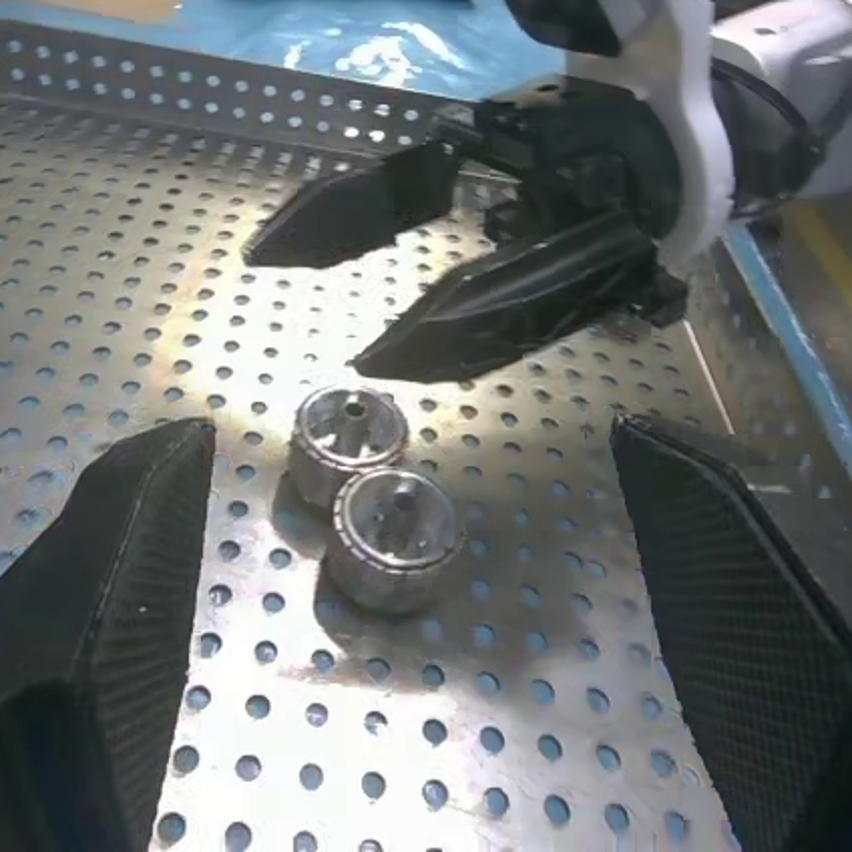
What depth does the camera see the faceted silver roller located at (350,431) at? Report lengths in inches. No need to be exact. 10 in
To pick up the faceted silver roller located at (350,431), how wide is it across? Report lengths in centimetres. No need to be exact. 4 cm
